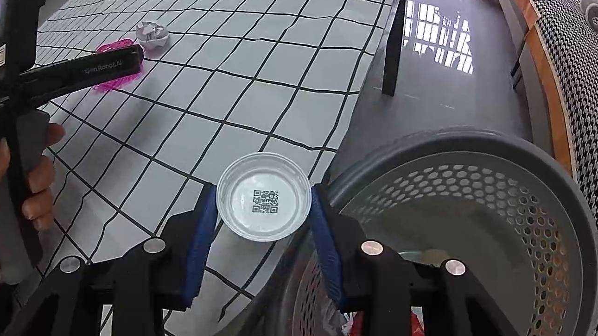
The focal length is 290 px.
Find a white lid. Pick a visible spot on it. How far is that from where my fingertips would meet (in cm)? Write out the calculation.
Where the fingertips would meet: pixel (264, 205), depth ≈ 12.9 cm
White lid: pixel (264, 197), depth ≈ 12.5 cm
Forward = object depth - fingertip depth = 12.5 - 12.9 = -0.4 cm
Right of the fingertips ≈ 0.0 cm
Down from the fingertips ≈ -0.5 cm
Total distance = sqrt(forward^2 + right^2 + down^2) = sqrt((-0.4)^2 + 0.0^2 + (-0.5)^2) = 0.6 cm
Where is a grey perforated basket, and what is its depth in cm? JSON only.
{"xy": [473, 158], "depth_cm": 18.5}
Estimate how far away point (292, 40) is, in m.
0.245
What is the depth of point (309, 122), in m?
0.187
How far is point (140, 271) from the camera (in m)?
0.064
